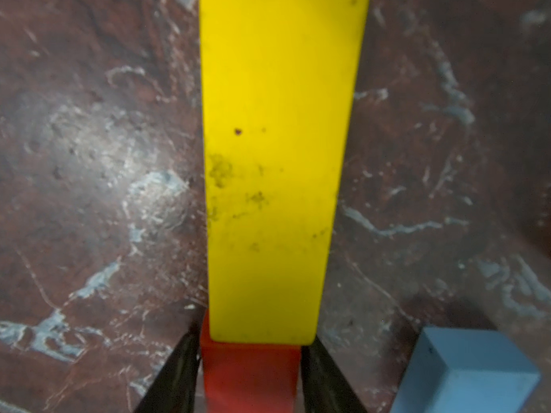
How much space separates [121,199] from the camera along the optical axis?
0.241 feet

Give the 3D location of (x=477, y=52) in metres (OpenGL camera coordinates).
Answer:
(0.047, 0.034, -0.066)

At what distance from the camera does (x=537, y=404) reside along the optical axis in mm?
124

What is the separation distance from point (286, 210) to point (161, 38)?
0.154ft

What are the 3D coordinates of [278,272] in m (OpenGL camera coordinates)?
(0.000, -0.015, -0.070)

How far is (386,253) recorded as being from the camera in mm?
88

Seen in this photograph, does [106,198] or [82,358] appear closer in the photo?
[106,198]

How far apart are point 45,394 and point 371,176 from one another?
148 millimetres

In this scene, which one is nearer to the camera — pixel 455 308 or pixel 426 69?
pixel 426 69

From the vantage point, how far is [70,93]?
0.200ft

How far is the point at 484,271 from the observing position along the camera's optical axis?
9.4 centimetres

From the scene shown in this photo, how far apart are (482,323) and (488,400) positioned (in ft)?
0.07

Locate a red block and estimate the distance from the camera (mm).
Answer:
(250, 392), 87 mm

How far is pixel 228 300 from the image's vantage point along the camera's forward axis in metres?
0.07

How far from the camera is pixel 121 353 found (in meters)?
0.10

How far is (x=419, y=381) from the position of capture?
3.98 inches

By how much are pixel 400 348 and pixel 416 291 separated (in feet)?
0.08
